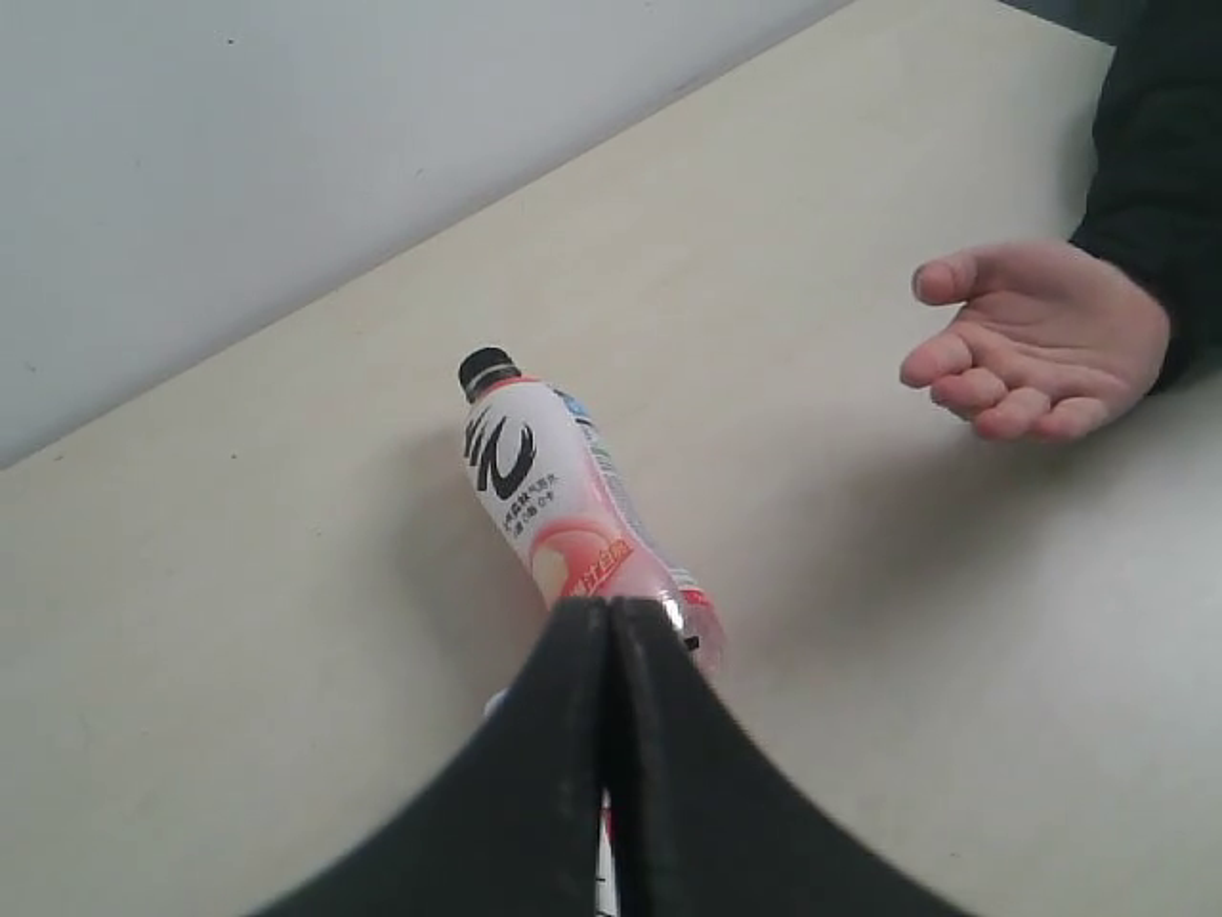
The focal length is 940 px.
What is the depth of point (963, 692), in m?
0.421
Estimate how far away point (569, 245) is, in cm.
62.6
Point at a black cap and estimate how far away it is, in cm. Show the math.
Pixel: (487, 367)
Edges: (461, 383), (508, 357)
Apparent size = sqrt((508 - 461)**2 + (383 - 357)**2) = 54 px
True size ~ 2.9 cm
Distance from the camera = focal length * true size / apparent size = 940 * 2.9 / 54 = 50.5 cm
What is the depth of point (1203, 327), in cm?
45.5
